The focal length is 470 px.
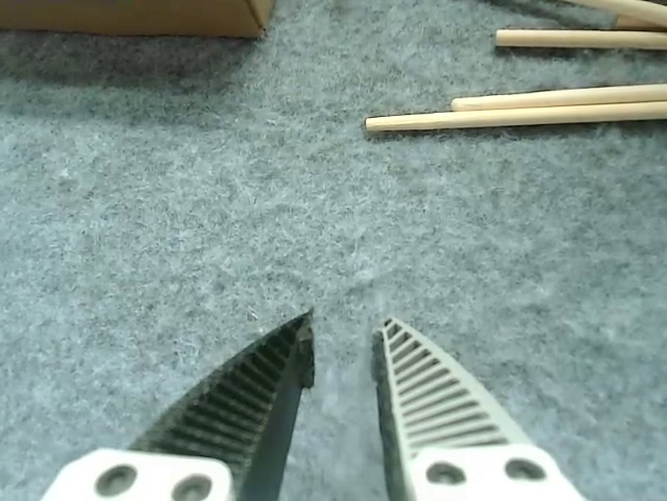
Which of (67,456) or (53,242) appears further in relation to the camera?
(53,242)

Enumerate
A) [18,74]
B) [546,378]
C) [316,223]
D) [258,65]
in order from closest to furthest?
[546,378]
[316,223]
[258,65]
[18,74]

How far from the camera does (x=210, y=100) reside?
19.0cm

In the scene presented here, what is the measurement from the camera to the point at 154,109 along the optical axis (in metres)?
0.193

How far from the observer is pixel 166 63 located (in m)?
0.199

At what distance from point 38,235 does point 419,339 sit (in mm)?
162

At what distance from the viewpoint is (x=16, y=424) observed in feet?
0.551

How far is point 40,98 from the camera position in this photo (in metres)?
0.206

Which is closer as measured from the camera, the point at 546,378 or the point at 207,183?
the point at 546,378

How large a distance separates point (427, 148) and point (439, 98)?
0.020m

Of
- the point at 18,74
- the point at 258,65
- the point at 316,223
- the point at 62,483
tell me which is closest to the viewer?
the point at 62,483

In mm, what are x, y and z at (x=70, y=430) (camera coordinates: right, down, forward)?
(-92, 62, 164)

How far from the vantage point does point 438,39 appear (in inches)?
7.05

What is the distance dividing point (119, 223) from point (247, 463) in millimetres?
132

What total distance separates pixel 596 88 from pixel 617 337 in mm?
83

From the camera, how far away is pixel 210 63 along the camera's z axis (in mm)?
194

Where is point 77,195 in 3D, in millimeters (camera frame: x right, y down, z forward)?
(-102, -22, 189)

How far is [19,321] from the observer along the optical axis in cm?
17.9

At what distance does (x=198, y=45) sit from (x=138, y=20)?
0.026 metres

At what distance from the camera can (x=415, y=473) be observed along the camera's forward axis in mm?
64

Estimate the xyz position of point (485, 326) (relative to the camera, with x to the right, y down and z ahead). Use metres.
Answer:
(0.048, 0.024, 0.149)

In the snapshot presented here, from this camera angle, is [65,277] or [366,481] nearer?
[366,481]

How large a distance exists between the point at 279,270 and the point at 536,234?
0.087 m
